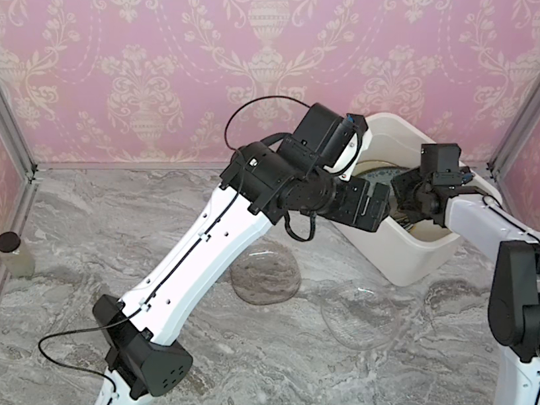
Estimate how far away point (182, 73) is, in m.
1.066
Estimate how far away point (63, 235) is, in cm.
110.6
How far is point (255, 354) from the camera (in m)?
0.926
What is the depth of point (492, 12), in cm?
95.7
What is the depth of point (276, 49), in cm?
102.4
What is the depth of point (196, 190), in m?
1.191
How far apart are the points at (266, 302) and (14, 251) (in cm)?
51.0
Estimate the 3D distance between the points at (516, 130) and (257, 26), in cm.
66.8
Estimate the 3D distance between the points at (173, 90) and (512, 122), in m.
0.801
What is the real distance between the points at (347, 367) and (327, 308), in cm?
12.3
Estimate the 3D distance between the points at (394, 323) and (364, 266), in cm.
14.0
